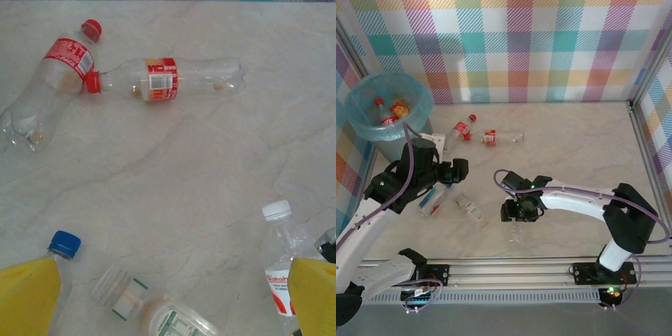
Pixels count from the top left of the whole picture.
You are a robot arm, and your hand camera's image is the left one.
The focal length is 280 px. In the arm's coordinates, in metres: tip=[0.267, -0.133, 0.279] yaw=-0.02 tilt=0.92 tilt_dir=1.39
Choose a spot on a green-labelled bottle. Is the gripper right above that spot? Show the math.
Green-labelled bottle: at (155, 311)
Where the gripper would land: (129, 292)
Error right in the picture ≈ 0.027 m
Error up in the picture ≈ -0.018 m
Picture right, in the arm's axes = (cos(yaw), sin(yaw)) = (cos(-0.02), sin(-0.02)) = (1.000, -0.020)
Picture up, in the arm's axes = (-sin(yaw), cos(yaw)) = (0.020, 1.000)
Move = error right × picture right + error up × picture up = 0.027 × (1.000, -0.020) + (-0.018) × (0.020, 1.000) = (0.027, -0.019) m
Target = tip + move = (0.267, -0.133) + (0.027, -0.019) = (0.294, -0.152) m
Length of the move = √(0.027² + (-0.019)²) = 0.033 m
Lined up (within 0.02 m)? 0.033 ≥ 0.02, so no
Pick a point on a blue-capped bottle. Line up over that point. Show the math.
Blue-capped bottle: at (63, 246)
Where the gripper would land: (129, 292)
Error right in the picture ≈ -0.073 m
Error up in the picture ≈ 0.044 m
Picture right, in the arm's axes = (cos(yaw), sin(yaw)) = (cos(-0.02), sin(-0.02)) = (1.000, -0.020)
Picture up, in the arm's axes = (-sin(yaw), cos(yaw)) = (0.020, 1.000)
Move = error right × picture right + error up × picture up = -0.073 × (1.000, -0.020) + 0.044 × (0.020, 1.000) = (-0.072, 0.045) m
Target = tip + move = (0.267, -0.133) + (-0.072, 0.045) = (0.195, -0.088) m
Length of the move = √((-0.072)² + 0.045²) = 0.085 m
Already lined up (within 0.02 m)? 0.085 ≥ 0.02, so no
